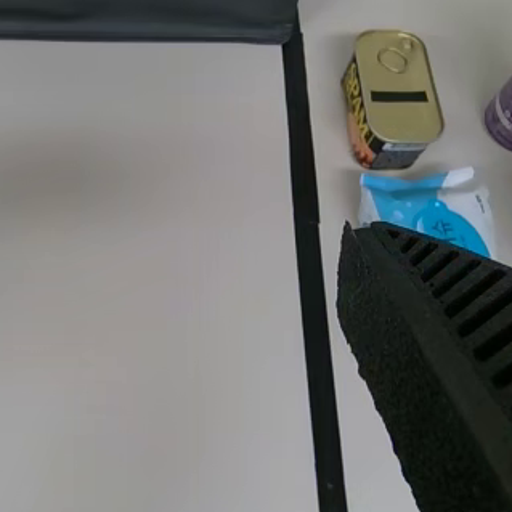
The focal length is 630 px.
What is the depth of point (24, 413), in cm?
41.3
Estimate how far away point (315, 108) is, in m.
0.516
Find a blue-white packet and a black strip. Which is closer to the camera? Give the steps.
Blue-white packet: at (446, 206), depth ≈ 42.2 cm
Black strip: at (300, 134), depth ≈ 50.6 cm
Depths: 42.2 < 50.6
Answer: blue-white packet
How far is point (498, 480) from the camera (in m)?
0.062
